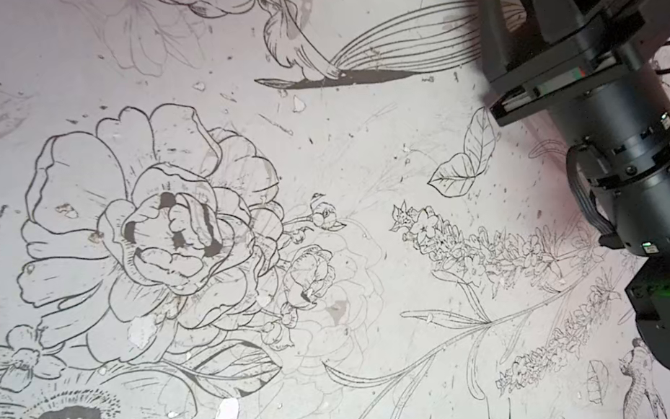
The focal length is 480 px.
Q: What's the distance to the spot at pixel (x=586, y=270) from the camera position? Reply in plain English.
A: The z-distance from the camera to the spot at pixel (x=586, y=270) is 38.4 centimetres.
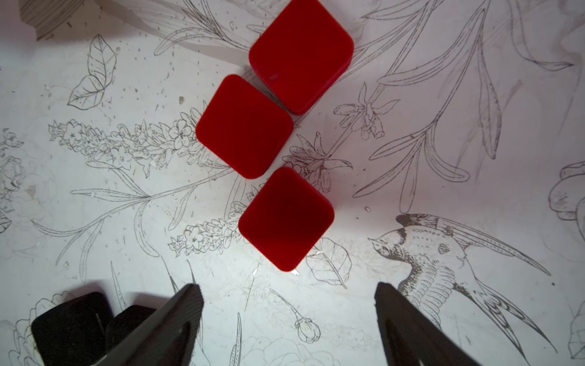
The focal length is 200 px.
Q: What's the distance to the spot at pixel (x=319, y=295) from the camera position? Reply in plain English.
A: The z-distance from the camera to the spot at pixel (x=319, y=295) is 17.2 centimetres.
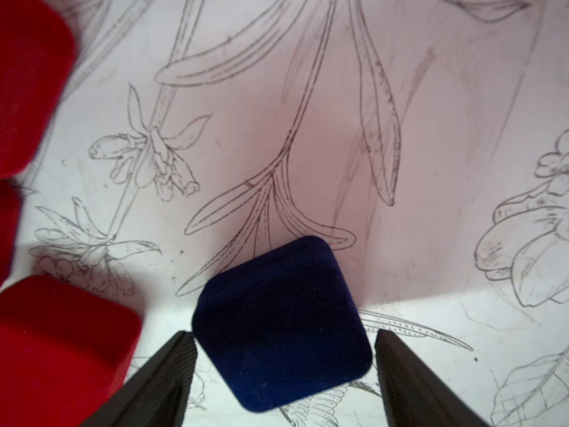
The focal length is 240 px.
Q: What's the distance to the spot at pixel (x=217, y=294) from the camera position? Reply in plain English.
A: The z-distance from the camera to the spot at pixel (x=217, y=294) is 8.9 centimetres.
